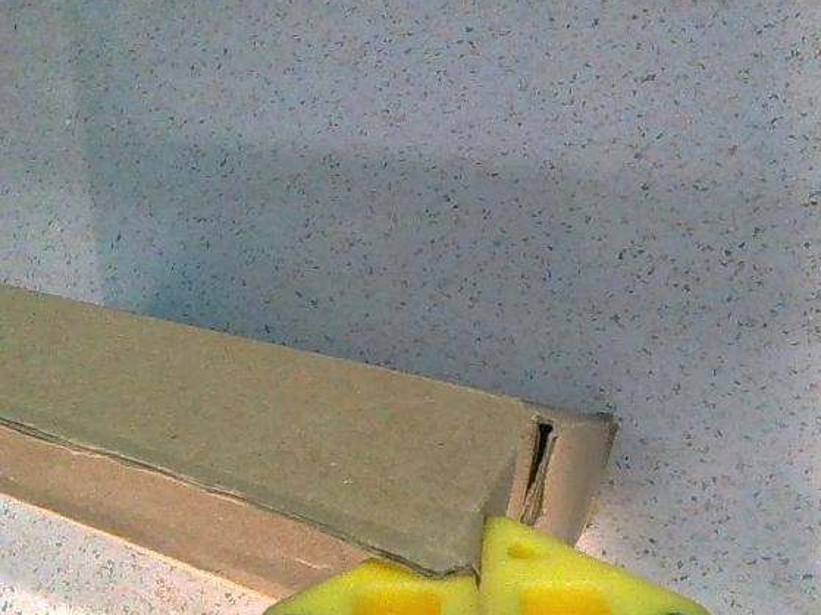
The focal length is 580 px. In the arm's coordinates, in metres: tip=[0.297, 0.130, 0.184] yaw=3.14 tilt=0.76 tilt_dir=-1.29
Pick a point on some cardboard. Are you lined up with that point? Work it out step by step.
Cardboard: pixel (269, 466)
Where the gripper would land if lowered vertically: (577, 515)
Offset right in the image ~ -0.039 m
Offset up in the image ~ 0.015 m
Image right, in the arm's axes = (cos(yaw), sin(yaw)) = (cos(3.14), sin(3.14)) = (-1.000, 0.002)
Image up, in the arm's axes = (-sin(yaw), cos(yaw)) = (-0.002, -1.000)
Move = offset right * image right + offset up * image up = -0.039 * (-1.000, 0.002) + 0.015 * (-0.002, -1.000) = (0.039, -0.015) m
New position = tip + move = (0.297, 0.130) + (0.039, -0.015) = (0.336, 0.115) m
Length of the move = sqrt(0.039**2 + (-0.015)**2) = 0.042 m
Lined up (within 0.02 m)? 0.042 >= 0.02, so no
